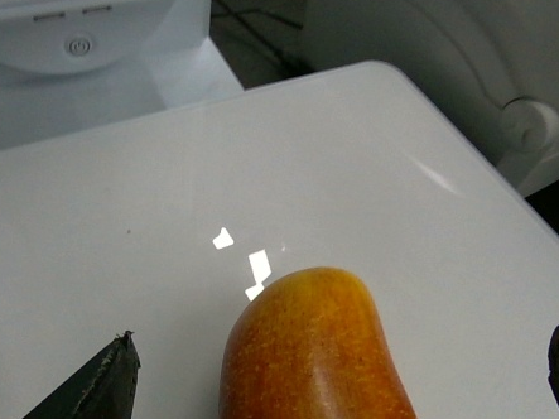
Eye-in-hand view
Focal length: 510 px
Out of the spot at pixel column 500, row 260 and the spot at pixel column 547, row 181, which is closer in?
The spot at pixel column 500, row 260
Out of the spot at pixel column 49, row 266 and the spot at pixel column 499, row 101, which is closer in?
The spot at pixel column 49, row 266
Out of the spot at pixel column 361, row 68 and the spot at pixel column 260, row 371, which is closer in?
The spot at pixel column 260, row 371
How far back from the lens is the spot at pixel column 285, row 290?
165 mm
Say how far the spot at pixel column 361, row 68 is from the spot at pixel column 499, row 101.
80 mm
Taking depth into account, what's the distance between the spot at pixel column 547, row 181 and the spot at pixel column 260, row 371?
306 mm
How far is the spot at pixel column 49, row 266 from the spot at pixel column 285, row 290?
109 mm
